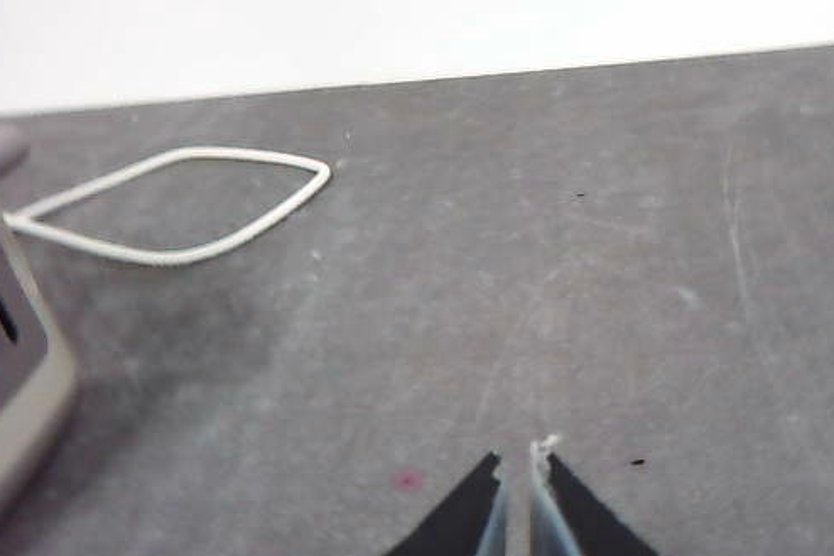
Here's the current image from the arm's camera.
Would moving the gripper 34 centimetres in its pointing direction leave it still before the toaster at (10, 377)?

no

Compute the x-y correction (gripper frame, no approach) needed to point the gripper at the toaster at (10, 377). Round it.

19 centimetres left / 5 centimetres down

